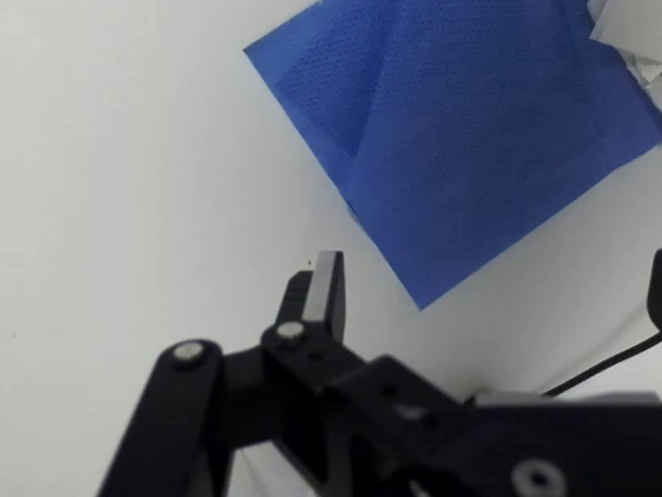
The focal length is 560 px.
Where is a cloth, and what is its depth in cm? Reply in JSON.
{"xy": [466, 112], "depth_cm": 37.6}
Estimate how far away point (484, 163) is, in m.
0.404
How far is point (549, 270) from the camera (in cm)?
49.1
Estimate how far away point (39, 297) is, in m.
0.332
